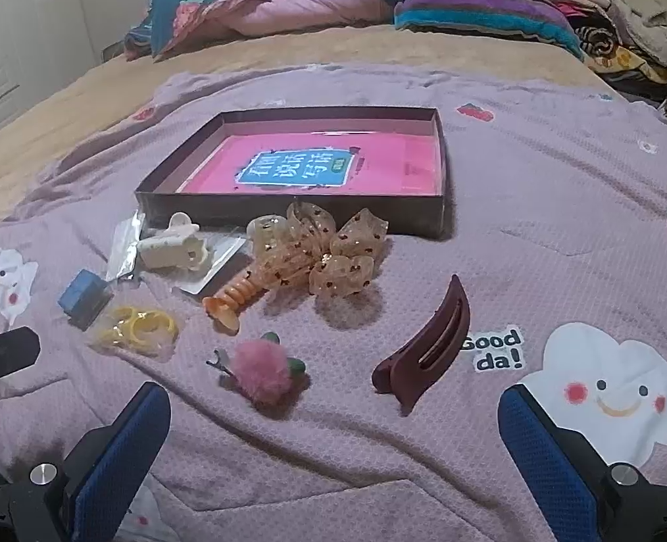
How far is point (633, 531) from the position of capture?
46 millimetres

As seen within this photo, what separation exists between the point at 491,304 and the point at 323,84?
0.54 m

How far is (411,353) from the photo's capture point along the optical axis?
0.24m

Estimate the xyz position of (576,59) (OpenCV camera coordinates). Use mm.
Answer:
(715, -626, 913)

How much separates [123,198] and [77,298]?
193 mm

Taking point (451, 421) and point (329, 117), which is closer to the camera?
point (451, 421)

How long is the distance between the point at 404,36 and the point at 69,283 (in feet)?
3.71

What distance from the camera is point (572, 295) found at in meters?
0.27

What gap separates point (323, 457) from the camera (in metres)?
0.21

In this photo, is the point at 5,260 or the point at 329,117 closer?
the point at 5,260

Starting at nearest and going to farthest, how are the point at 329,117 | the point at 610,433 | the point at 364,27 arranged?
the point at 610,433, the point at 329,117, the point at 364,27

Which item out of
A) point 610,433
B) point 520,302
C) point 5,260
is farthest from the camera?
point 5,260

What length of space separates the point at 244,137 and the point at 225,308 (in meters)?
0.34

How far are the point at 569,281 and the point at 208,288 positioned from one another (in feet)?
0.96

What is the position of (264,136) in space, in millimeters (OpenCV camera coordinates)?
(-96, -188, 538)

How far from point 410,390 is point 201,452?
13.6 centimetres

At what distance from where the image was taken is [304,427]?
8.98 inches

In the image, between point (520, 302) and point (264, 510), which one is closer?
point (264, 510)

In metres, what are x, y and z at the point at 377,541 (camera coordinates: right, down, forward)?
(0.025, 0.157, 0.197)

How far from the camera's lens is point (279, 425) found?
0.751 feet

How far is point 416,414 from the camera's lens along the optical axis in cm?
22.5

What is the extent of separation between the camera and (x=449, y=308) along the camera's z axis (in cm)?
26.1

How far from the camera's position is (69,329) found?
11.60 inches
